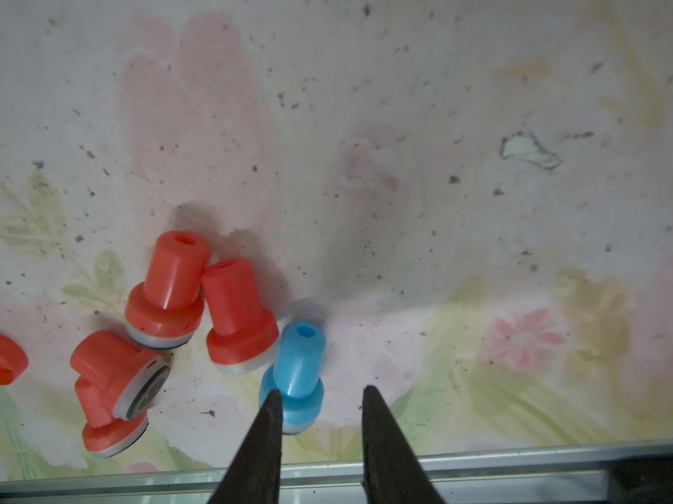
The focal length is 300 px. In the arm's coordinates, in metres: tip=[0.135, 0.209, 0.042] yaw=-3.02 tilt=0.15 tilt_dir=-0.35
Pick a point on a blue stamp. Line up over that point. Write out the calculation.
Blue stamp: at (297, 366)
Spot straight below the gripper: (329, 349)
Offset right in the image ≈ -0.011 m
Offset up in the image ≈ -0.002 m
Image right, in the arm's axes = (cos(yaw), sin(yaw)) = (cos(-3.02), sin(-3.02)) = (-0.993, -0.121)
Image up, in the arm's axes = (-sin(yaw), cos(yaw)) = (0.121, -0.993)
Move = offset right * image right + offset up * image up = -0.011 * (-0.993, -0.121) + (-0.002) * (0.121, -0.993) = (0.011, 0.003) m
Goal = tip + move = (0.135, 0.209) + (0.011, 0.003) = (0.146, 0.212) m
Length of the move = sqrt(0.011^2 + 0.003^2) = 0.011 m
Lined up before the move (within 0.02 m)? 0.011 < 0.02, so yes
